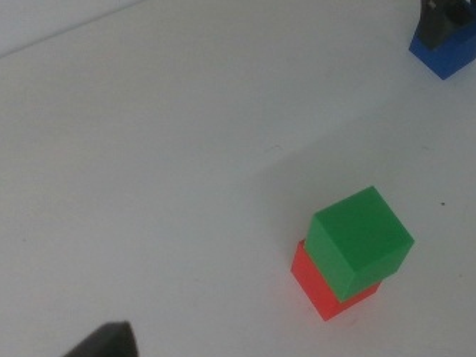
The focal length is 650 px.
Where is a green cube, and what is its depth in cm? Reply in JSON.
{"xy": [358, 237], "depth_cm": 42.9}
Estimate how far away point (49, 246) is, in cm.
50.3
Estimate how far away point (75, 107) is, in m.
0.577
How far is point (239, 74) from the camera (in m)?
0.622
